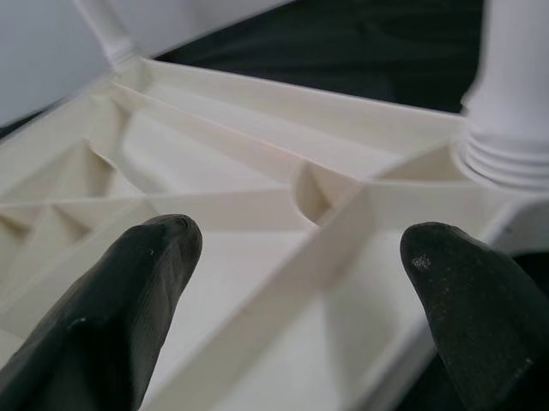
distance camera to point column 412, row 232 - 97 mm.
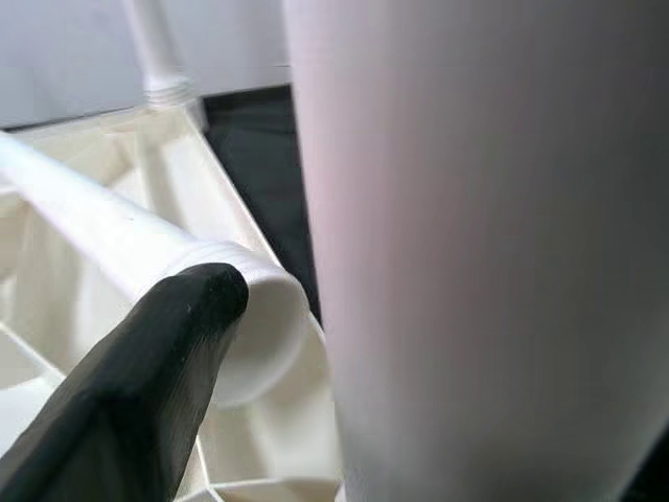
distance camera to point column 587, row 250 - 34 mm.
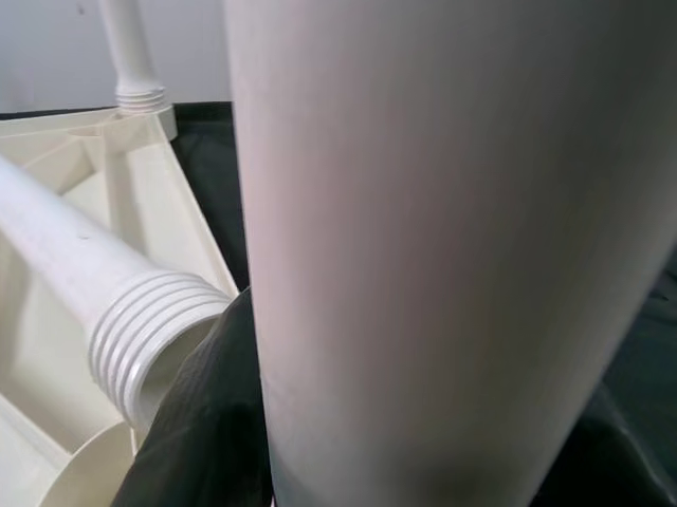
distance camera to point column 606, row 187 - 44 mm.
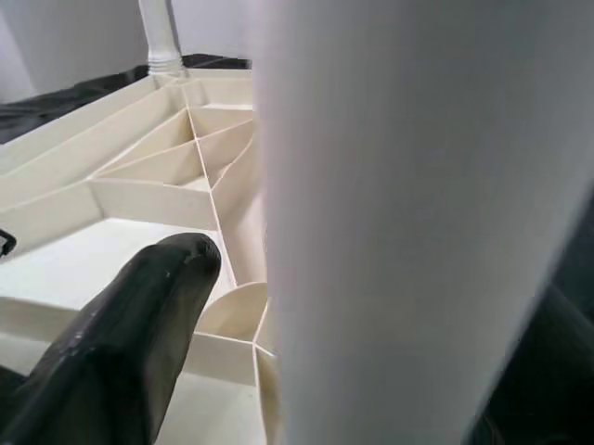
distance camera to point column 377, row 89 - 43 mm.
